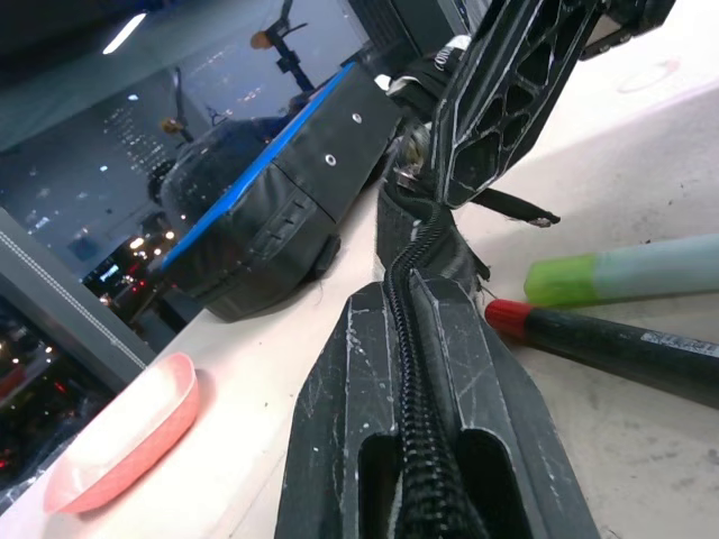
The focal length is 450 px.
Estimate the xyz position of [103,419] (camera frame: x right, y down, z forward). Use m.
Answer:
(-0.242, 0.134, 0.421)

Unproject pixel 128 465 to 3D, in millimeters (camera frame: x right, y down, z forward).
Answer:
(-173, 141, 334)

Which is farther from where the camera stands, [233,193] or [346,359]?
[233,193]

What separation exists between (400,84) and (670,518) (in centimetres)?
90.0

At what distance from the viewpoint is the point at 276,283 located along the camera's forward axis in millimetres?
436

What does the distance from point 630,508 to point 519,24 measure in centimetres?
14.3

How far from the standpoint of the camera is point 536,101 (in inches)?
5.19

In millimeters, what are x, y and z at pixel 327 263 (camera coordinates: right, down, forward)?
(-32, -14, 450)

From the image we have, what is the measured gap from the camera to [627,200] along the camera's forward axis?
0.256m

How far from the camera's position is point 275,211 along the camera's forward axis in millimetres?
425

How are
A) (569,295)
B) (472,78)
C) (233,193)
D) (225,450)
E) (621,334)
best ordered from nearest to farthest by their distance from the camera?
(472,78), (621,334), (569,295), (225,450), (233,193)

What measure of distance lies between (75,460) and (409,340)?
431 mm

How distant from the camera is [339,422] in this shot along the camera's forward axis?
0.061 meters

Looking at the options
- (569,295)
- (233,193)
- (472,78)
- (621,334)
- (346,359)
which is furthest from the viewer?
(233,193)

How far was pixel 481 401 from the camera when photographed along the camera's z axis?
0.200 ft

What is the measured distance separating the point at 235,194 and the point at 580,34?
13.93 inches

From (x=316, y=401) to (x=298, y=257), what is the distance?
37.1 centimetres

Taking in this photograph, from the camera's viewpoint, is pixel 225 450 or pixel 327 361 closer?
pixel 327 361

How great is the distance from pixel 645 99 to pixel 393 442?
393mm

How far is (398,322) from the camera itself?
0.077m

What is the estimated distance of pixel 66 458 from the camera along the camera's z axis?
0.385 meters

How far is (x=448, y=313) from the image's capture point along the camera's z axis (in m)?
0.074

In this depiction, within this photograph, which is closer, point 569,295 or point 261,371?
point 569,295
